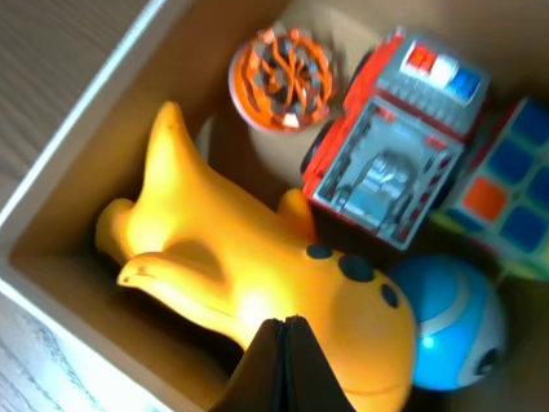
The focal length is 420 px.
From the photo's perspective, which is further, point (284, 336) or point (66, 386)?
point (66, 386)

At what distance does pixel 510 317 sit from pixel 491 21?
0.130m

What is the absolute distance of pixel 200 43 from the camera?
17.3 centimetres

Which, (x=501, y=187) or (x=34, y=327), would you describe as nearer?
(x=501, y=187)

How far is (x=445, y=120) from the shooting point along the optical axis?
157 mm

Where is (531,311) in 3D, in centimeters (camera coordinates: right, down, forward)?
(11.1, 4.6, 17.9)

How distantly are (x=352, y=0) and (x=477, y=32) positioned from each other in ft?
0.231

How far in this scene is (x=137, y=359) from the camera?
5.46 inches

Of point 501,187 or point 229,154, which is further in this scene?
point 229,154

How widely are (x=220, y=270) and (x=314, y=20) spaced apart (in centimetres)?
15.8

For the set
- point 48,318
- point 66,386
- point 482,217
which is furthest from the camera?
point 66,386

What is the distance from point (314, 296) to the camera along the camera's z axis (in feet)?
0.471

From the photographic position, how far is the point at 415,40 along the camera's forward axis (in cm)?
16.1

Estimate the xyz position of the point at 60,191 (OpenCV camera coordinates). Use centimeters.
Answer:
(-7.5, -0.5, 14.7)

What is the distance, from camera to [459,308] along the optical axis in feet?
0.547

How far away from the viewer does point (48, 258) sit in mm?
162

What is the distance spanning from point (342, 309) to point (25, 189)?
4.28 inches

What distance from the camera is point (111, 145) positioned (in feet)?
0.521

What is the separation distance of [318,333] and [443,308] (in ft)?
0.200

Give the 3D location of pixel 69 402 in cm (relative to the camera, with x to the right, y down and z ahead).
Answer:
(-11.0, 10.5, 22.7)

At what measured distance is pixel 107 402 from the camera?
22.6cm

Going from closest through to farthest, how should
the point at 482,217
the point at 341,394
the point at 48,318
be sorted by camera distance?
the point at 341,394 < the point at 48,318 < the point at 482,217

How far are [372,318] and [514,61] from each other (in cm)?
12.4
